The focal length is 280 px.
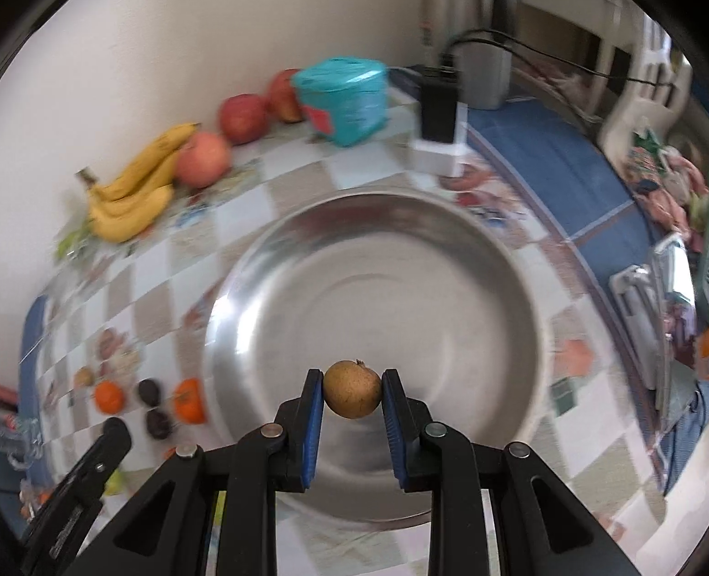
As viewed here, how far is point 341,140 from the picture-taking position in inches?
11.03

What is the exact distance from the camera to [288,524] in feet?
0.477

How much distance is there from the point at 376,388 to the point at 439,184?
209 mm

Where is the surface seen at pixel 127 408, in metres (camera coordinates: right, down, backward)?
(-0.241, 0.123, -0.202)

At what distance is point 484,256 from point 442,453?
0.155 metres

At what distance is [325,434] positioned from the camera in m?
0.172

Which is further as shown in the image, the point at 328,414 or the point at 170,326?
the point at 170,326

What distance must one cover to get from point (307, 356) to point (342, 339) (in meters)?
0.028

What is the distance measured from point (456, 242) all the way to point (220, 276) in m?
0.207

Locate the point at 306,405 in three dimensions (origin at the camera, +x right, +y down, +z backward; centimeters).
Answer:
(-1.7, 4.1, -9.0)

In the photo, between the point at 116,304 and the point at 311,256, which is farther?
the point at 116,304

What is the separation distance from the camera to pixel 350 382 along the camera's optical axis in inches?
4.27

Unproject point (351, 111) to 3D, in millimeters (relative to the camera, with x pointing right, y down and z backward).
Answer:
(-2, -180, -246)

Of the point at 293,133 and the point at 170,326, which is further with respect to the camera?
the point at 293,133

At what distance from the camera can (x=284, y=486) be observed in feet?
0.199

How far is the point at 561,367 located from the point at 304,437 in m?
0.191

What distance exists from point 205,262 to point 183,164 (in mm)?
136

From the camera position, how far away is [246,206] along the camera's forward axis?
0.273 m

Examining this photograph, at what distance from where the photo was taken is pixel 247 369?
0.195 metres

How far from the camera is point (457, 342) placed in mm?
185

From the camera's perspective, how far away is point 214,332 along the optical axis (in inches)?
7.30
